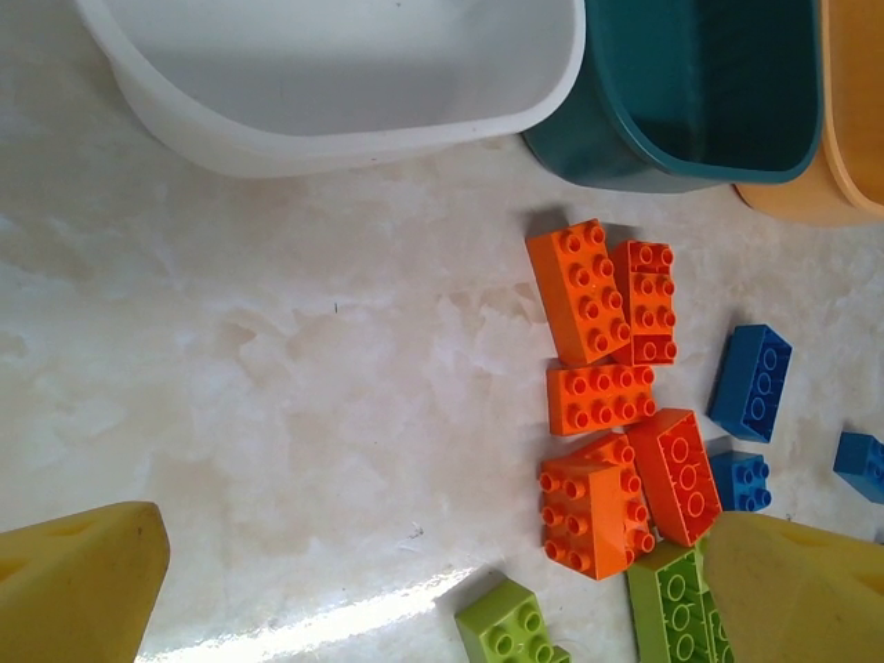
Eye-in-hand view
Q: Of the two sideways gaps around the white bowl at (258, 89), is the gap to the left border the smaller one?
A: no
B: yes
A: B
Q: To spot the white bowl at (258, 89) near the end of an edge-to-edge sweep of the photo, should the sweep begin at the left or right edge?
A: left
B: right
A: B
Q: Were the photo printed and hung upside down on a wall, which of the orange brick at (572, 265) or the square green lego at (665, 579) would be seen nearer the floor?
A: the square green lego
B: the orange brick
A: B
